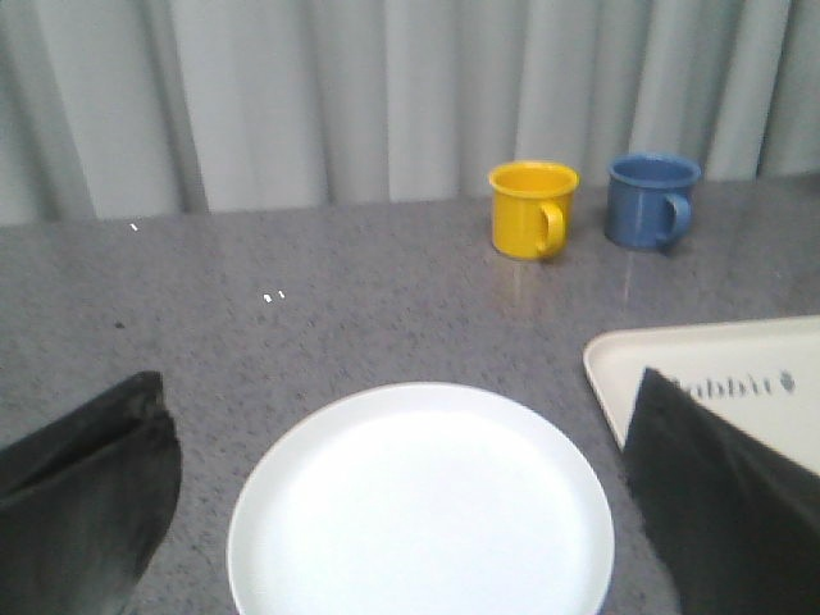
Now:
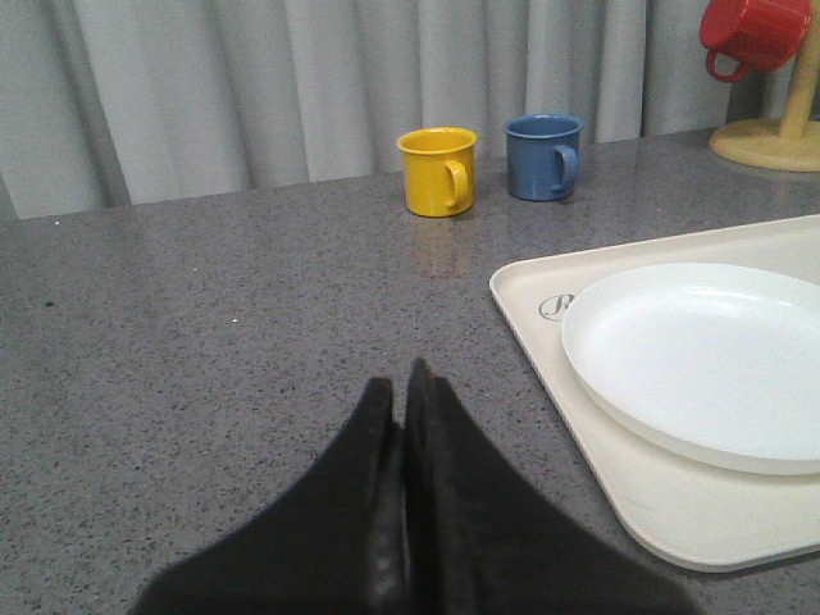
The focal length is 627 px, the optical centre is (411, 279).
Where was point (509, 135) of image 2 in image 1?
[614, 177]
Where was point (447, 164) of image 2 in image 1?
[543, 207]
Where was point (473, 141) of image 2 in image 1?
[573, 182]
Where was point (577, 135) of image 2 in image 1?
[692, 185]
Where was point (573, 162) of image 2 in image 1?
[685, 213]
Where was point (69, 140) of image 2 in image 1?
[152, 144]
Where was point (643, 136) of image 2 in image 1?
[762, 177]
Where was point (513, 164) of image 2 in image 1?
[614, 207]
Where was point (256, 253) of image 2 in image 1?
[330, 284]
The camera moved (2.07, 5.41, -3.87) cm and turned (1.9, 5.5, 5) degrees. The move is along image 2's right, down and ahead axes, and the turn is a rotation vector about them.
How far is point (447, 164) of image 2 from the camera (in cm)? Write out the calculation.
Match in image 1: (543, 207)
Lens distortion: small
Without the rotation = (543, 207) rotated by (-1.9, -5.5, -5) degrees = (475, 220)
Parallax in y = 220 - 164 = 56 px
Pixels from centre = 220 - 279 = -59 px
Depth = (focal length * move down - pixels from centre * move ahead) / parallax = (627 * 5.41 - (-59) * (-3.87)) / 56 = (3392.07 - 228.33) / 56 = 3163.74 / 56 = 56.5 cm
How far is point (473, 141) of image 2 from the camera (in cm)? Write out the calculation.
Match in image 1: (573, 182)
Lens distortion: small
Without the rotation = (573, 182) rotated by (-1.9, -5.5, -5) degrees = (502, 194)
Parallax in y = 194 - 141 = 53 px
Pixels from centre = 194 - 279 = -85 px
Depth = (focal length * move down - pixels from centre * move ahead) / parallax = (627 * 5.41 - (-85) * (-3.87)) / 53 = (3392.07 - 328.95) / 53 = 3063.12 / 53 = 57.8 cm
